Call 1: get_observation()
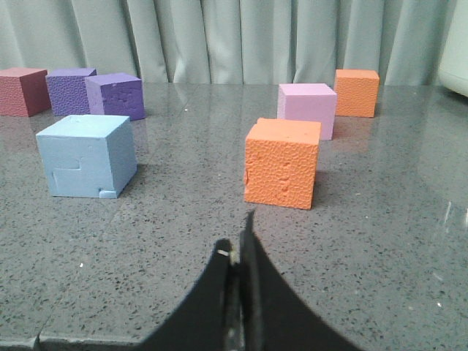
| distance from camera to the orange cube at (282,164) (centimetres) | 29.6 |
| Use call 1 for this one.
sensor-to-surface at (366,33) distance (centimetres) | 69.8 |
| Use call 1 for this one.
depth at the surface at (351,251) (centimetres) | 25.8 |
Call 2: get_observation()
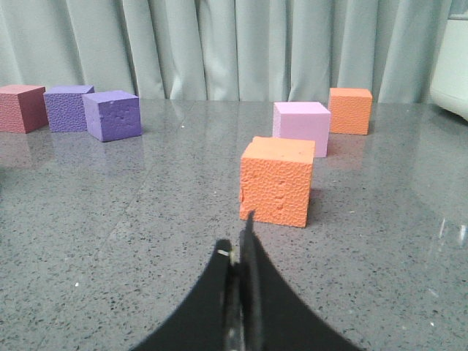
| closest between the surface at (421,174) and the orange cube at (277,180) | orange cube at (277,180) |
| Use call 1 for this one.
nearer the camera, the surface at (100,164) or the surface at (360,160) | surface at (100,164) |
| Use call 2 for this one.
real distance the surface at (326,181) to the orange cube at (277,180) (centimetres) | 11.9 |
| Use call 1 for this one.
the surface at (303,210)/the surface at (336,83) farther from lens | surface at (336,83) |
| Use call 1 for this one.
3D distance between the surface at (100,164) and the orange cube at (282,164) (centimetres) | 15.7 |
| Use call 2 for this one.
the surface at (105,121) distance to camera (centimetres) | 50.3 |
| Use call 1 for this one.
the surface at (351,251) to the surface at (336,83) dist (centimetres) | 34.2 |
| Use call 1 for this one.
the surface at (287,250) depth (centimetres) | 25.9 |
